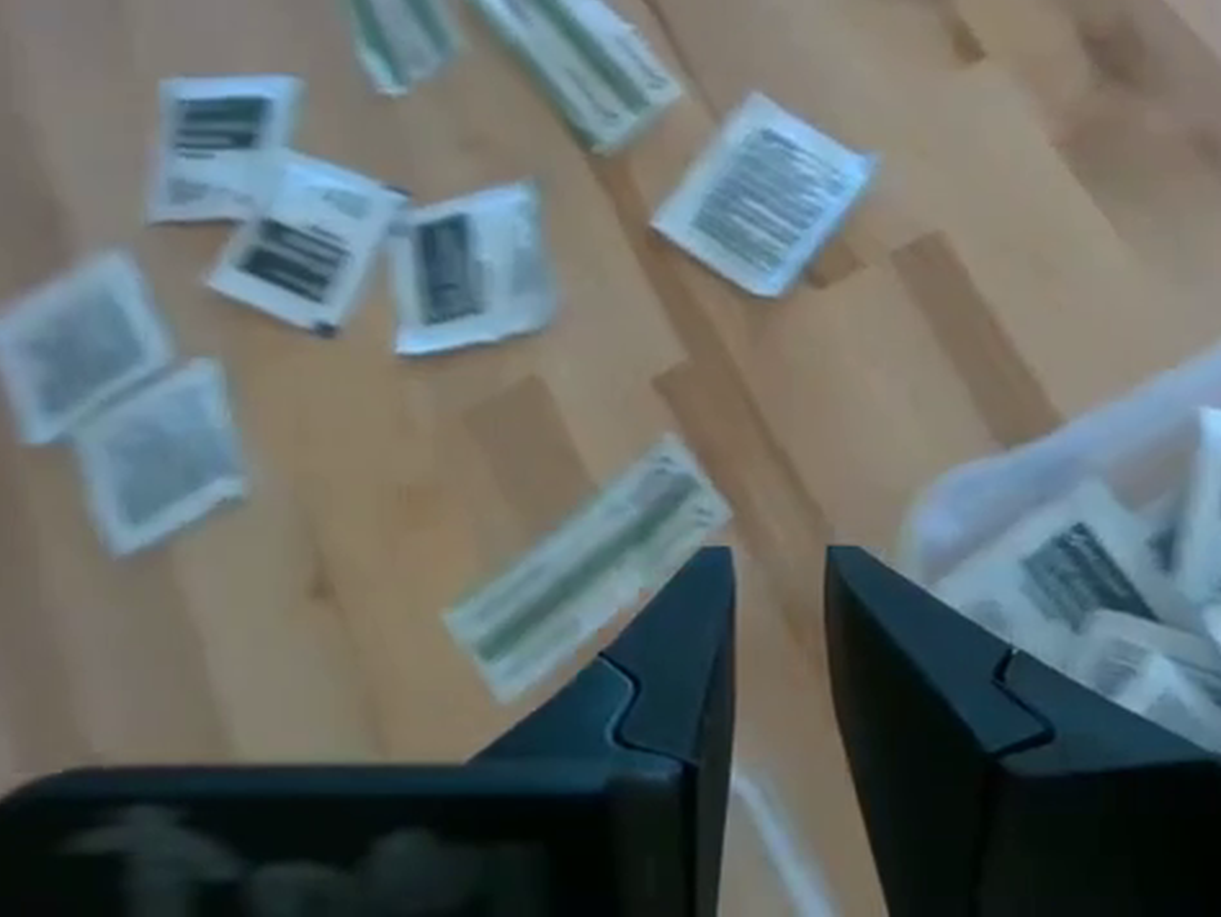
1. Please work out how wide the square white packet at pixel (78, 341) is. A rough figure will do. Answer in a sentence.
The true width of the square white packet at pixel (78, 341) is 6cm.
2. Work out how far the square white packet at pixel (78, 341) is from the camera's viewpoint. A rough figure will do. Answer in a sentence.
The distance between the lens and the square white packet at pixel (78, 341) is 29cm.
